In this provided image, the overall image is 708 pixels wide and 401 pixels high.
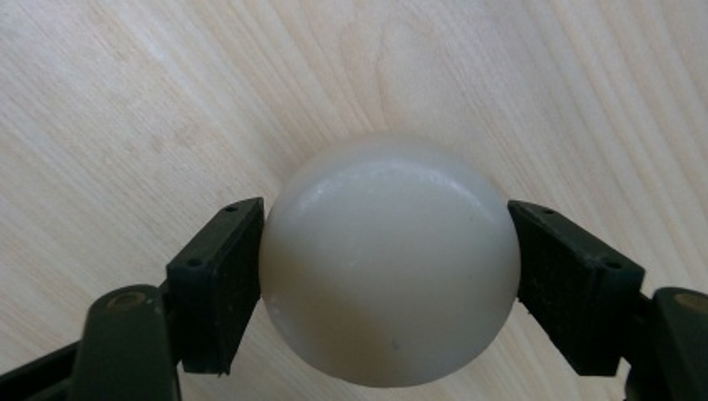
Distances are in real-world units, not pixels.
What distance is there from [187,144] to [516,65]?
0.399 ft

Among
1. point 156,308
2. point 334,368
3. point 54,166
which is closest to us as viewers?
point 156,308

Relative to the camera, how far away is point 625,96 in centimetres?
13.9

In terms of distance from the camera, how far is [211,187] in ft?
0.44

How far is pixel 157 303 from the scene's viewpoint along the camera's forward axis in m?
0.06

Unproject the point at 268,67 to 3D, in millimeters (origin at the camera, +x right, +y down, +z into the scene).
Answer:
(-29, -45, 123)

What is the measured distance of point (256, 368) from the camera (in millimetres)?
158

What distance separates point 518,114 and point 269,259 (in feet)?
0.36

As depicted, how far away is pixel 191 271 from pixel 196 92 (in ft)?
0.27

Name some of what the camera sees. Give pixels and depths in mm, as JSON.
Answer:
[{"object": "smooth cream-white rounded bar", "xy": [389, 263], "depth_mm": 76}]

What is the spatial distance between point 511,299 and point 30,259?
0.16 metres

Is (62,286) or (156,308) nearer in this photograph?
(156,308)

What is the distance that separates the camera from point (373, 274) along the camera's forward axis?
77 mm

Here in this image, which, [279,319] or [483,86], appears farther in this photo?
[483,86]

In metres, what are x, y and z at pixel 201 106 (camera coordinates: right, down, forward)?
(-0.052, -0.032, 0.125)

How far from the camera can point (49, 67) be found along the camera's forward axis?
116mm

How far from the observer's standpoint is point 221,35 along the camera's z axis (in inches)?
4.69

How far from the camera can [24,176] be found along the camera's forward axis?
0.12 metres
